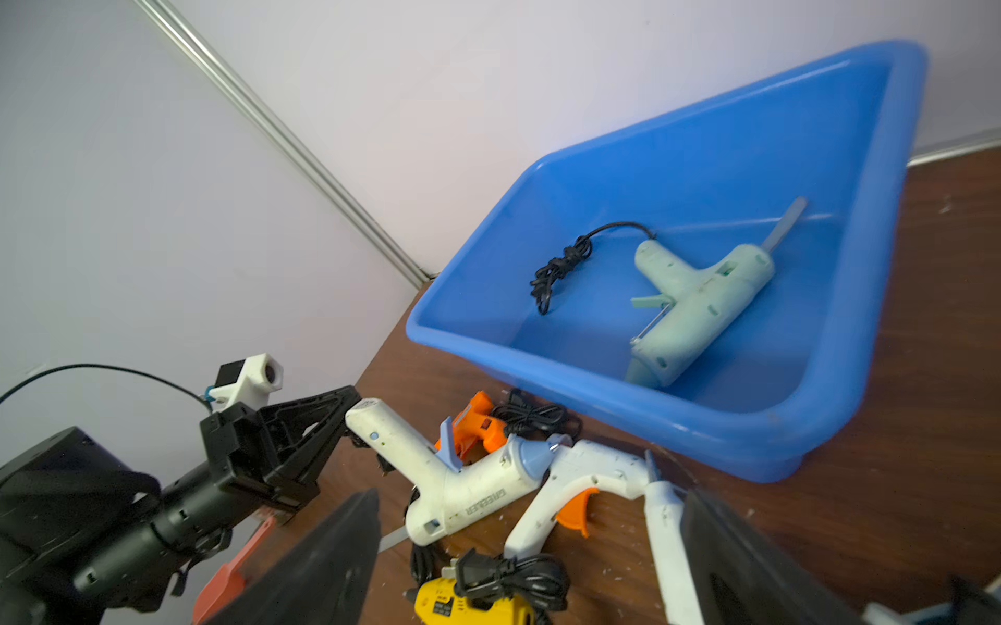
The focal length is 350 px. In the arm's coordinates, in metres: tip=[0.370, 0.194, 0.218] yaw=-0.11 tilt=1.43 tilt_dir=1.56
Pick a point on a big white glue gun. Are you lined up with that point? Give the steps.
Big white glue gun: pixel (460, 487)
Where the gripper would land, going straight down: below the picture
Gap right in the picture ≈ -0.160 m
Gap up in the picture ≈ 0.121 m
Picture right, in the arm's axes = (cos(yaw), sin(yaw)) = (cos(-0.11), sin(-0.11)) = (0.994, -0.110)
Picture up, in the arm's axes = (-sin(yaw), cos(yaw)) = (0.110, 0.994)
Move = gap right · picture right + gap up · picture up = -0.160 · (0.994, -0.110) + 0.121 · (0.110, 0.994) = (-0.146, 0.138) m
New position = tip + move = (0.370, 0.194) + (-0.146, 0.138) = (0.224, 0.332) m
Length of the move = √((-0.146)² + 0.138²) = 0.201 m
Lined up (within 0.02 m)? 0.201 ≥ 0.02, so no
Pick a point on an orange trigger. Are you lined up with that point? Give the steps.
Orange trigger: pixel (575, 511)
Where the gripper would land, going straight down: below the picture
Gap right in the picture ≈ -0.070 m
Gap up in the picture ≈ 0.094 m
Picture right, in the arm's axes = (cos(yaw), sin(yaw)) = (cos(-0.11), sin(-0.11)) = (0.994, -0.110)
Picture up, in the arm's axes = (-sin(yaw), cos(yaw)) = (0.110, 0.994)
Move = gap right · picture right + gap up · picture up = -0.070 · (0.994, -0.110) + 0.094 · (0.110, 0.994) = (-0.059, 0.101) m
New position = tip + move = (0.370, 0.194) + (-0.059, 0.101) = (0.311, 0.295) m
Length of the move = √((-0.059)² + 0.101²) = 0.117 m
Lined up (within 0.02 m)? 0.117 ≥ 0.02, so no
